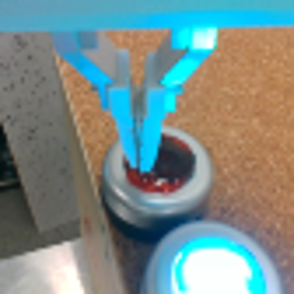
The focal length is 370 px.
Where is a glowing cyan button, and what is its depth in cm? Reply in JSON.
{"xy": [204, 264], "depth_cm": 17.3}
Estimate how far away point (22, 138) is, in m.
1.220
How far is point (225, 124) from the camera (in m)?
0.295
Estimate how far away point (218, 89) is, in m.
0.322
